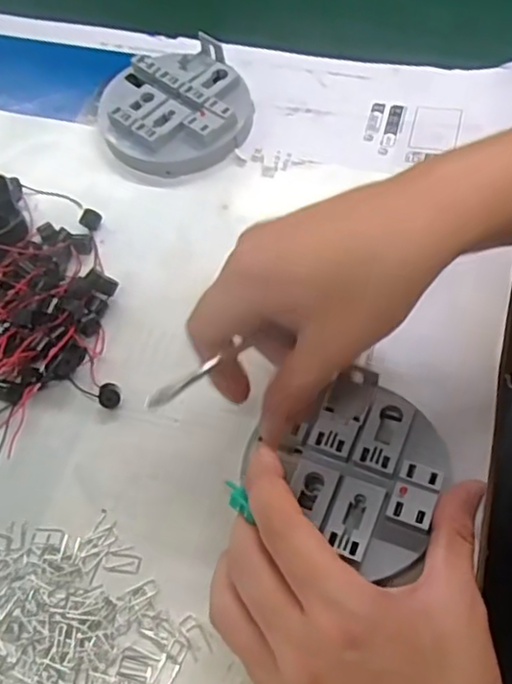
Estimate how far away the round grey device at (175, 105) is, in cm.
43.9
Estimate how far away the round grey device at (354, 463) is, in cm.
31.7
